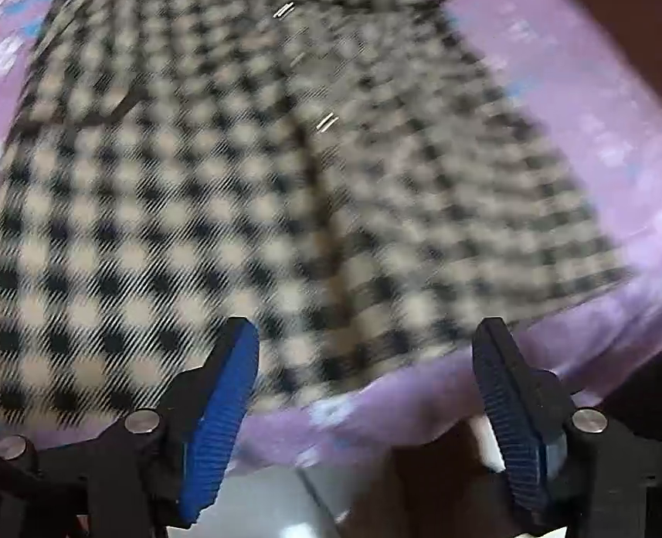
depth from camera for the surface at (529, 461)
A) 3.1 inches
B) 0.8 inches
C) 1.6 inches
D) 6.1 inches
Answer:
A
depth from camera for the surface at (277, 261)
A) 74.2 inches
B) 10.2 inches
C) 19.8 inches
D) 38.4 inches
Answer:
B
depth from camera for the surface at (343, 216)
A) 5.1 inches
B) 2.4 inches
C) 10.7 inches
D) 22.4 inches
Answer:
C
depth from camera for the surface at (115, 195)
A) 5.5 inches
B) 9.6 inches
Answer:
B
depth from camera for the surface at (182, 266)
A) 9.4 inches
B) 13.8 inches
Answer:
A
depth from camera for the surface at (315, 53)
A) 26.9 inches
B) 4.2 inches
C) 14.5 inches
D) 7.8 inches
Answer:
C
